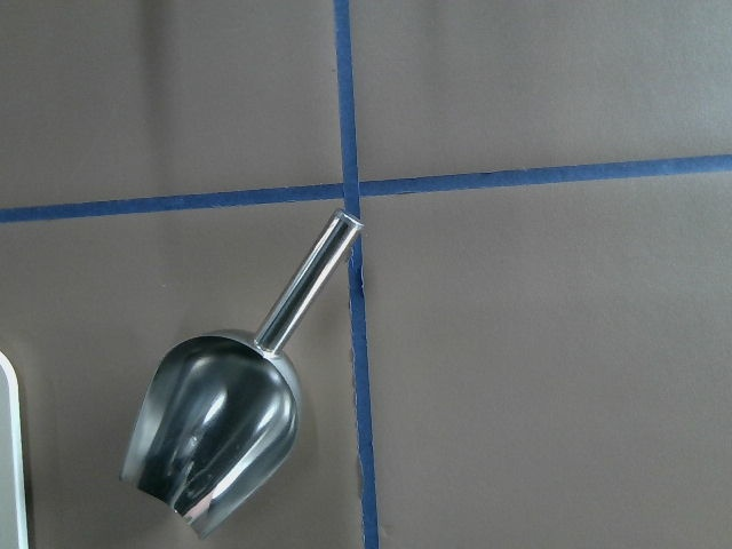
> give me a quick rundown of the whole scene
A shiny metal scoop lies on a flat grey-brown surface, with its handle end near where blue tape lines cross. A pale object with a rounded corner is partly cut off at the lower left. The right side of the surface is clear apart from the tape.
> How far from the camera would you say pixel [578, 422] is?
~34.6 cm
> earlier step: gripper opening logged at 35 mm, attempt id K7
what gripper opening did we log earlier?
The logged gripper opening was 35 mm.
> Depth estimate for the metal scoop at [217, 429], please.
~32.9 cm
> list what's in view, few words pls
Metal scoop, blue tape lines, pale rounded edge of something at left
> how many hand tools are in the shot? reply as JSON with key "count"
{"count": 1}
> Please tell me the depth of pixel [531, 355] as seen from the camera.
~34.7 cm
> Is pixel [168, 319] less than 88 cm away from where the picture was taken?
yes
